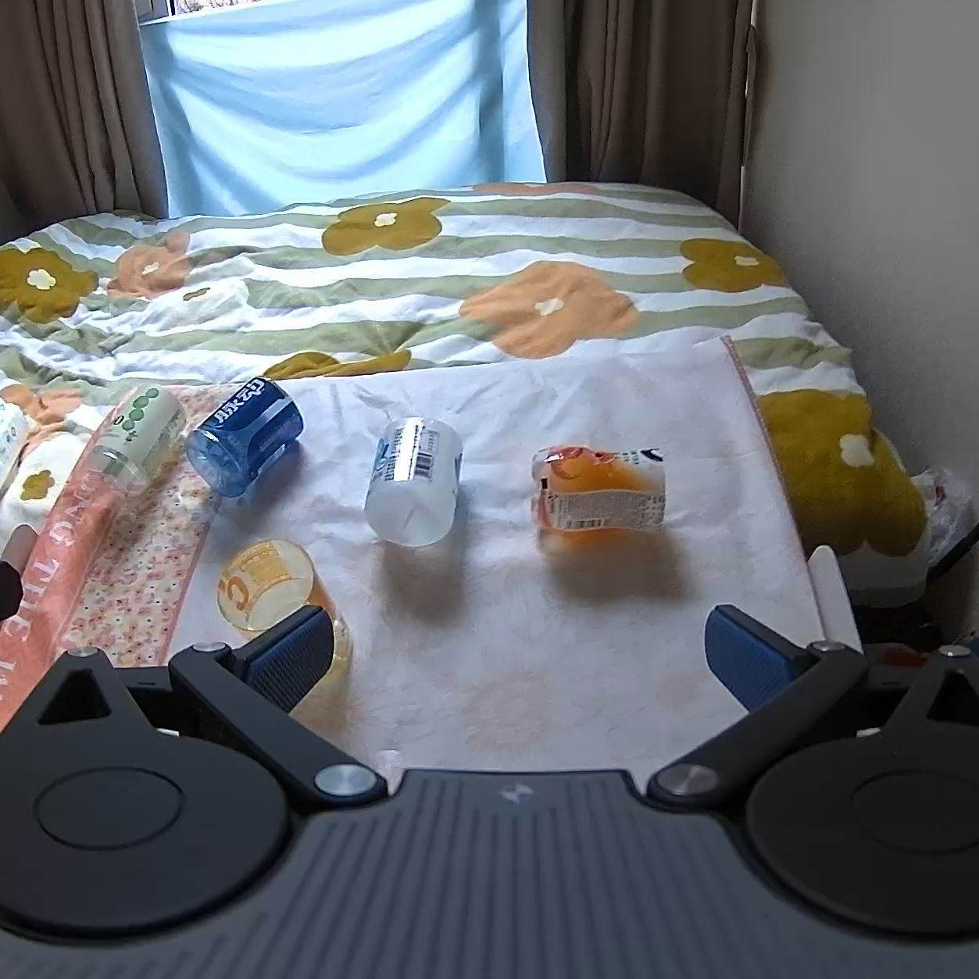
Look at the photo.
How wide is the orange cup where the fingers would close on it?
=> 2.1 in
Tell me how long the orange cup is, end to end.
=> 3.3 in
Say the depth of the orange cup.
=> 14.5 in
